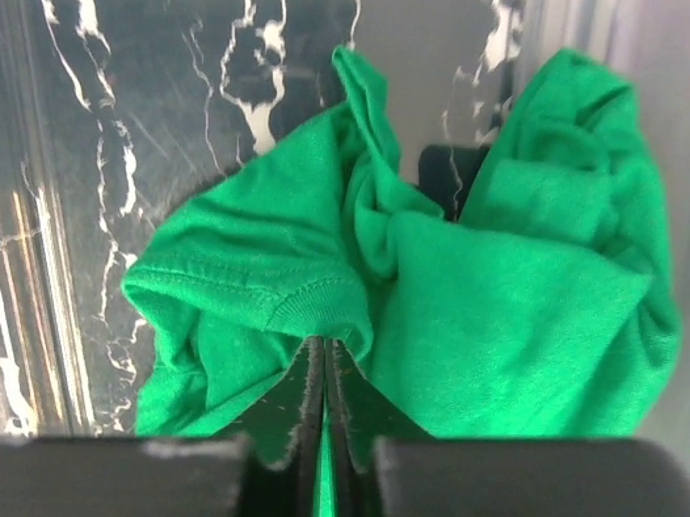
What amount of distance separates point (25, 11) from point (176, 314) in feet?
0.385

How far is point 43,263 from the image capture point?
202 mm

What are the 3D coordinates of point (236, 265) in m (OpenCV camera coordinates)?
(-0.035, 0.002, 0.166)

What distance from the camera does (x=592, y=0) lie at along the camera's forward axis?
0.649ft

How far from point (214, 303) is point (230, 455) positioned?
132 mm

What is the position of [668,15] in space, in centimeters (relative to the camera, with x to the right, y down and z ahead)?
(11.4, -8.6, 18.7)

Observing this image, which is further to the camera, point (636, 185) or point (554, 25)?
point (554, 25)

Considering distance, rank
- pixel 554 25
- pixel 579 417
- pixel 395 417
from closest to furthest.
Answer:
pixel 395 417
pixel 579 417
pixel 554 25

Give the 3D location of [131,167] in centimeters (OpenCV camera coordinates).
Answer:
(-8.2, -3.5, 19.6)

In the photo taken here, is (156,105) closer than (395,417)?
No

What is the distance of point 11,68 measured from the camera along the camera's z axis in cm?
18.1

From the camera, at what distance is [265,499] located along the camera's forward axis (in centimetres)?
4.4

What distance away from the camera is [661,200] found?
179 mm

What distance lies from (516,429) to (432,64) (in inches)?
5.34

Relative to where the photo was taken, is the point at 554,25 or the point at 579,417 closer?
the point at 579,417

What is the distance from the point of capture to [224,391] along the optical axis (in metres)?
0.185

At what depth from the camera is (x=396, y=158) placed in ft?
0.588

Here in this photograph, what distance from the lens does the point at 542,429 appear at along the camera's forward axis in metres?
0.174

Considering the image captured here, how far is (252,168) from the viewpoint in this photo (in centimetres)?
18.4

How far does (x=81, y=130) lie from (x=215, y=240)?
0.071 metres

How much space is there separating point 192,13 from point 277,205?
0.076 m

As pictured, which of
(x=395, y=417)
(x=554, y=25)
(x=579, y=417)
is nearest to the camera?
(x=395, y=417)
